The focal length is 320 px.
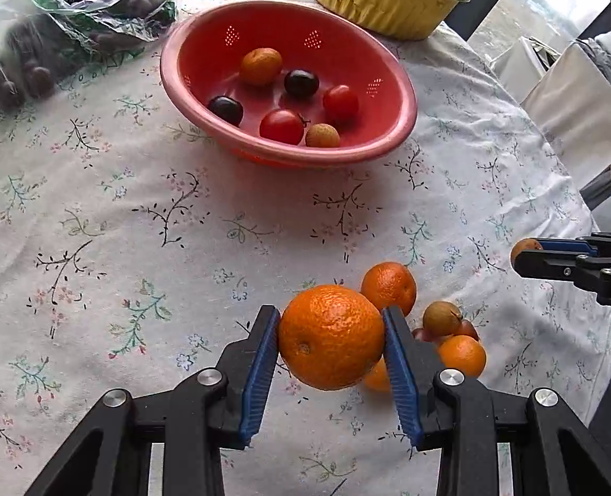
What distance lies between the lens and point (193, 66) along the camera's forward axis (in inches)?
8.33

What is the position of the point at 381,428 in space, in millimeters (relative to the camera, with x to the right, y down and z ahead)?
(47, 117, 181)

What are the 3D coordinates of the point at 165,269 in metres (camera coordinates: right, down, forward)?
(-0.086, 0.014, 0.186)

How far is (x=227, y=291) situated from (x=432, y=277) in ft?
0.49

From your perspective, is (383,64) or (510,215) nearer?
(383,64)

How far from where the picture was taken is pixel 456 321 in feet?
0.66

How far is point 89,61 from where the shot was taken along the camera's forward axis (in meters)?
0.20

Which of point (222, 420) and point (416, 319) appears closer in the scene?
point (222, 420)

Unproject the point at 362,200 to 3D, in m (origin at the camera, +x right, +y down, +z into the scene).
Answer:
(0.043, -0.037, 0.245)

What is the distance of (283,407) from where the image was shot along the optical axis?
0.570 feet

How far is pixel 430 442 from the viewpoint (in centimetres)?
6.6

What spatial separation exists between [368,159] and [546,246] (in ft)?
0.48

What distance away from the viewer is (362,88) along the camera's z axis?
0.27m

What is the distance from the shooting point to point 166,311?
0.18m

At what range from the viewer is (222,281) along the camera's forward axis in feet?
0.64

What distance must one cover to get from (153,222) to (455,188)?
26.1 centimetres

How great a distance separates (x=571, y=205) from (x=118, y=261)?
0.52 meters

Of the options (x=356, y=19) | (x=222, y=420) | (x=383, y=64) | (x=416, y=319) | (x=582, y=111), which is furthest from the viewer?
(x=582, y=111)

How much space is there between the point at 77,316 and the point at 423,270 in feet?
0.79

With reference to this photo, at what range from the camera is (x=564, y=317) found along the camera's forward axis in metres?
0.27

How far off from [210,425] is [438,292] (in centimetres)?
20.4

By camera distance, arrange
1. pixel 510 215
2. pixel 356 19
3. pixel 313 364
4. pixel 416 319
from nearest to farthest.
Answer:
pixel 313 364 < pixel 416 319 < pixel 510 215 < pixel 356 19

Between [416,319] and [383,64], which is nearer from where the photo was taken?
[416,319]
